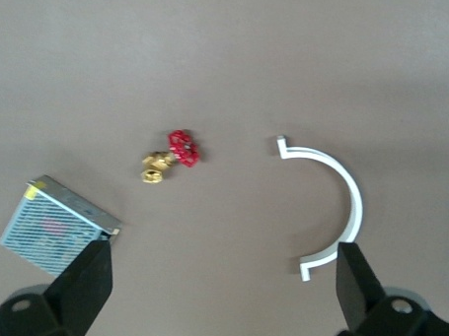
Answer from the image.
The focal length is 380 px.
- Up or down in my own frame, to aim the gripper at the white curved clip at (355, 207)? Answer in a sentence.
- To aim directly at the white curved clip at (355, 207), the end effector must shift, in its own frame, down.
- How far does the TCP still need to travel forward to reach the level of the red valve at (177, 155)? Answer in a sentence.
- Along the tool axis, the red valve at (177, 155) sits beyond the tool tip by 31.0 cm.
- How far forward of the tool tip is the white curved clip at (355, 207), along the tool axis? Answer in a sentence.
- Counting only the direction the gripper points, the white curved clip at (355, 207) is ahead of the jaw tips by 32.3 cm.
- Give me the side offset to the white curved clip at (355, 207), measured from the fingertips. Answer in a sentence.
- The horizontal offset in the image from the tool tip to the white curved clip at (355, 207) is 14.9 cm right.
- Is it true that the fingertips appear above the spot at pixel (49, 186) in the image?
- No.
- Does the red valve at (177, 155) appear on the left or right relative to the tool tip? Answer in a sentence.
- Relative to the gripper, the red valve at (177, 155) is on the left.
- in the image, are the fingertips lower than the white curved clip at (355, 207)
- Yes.
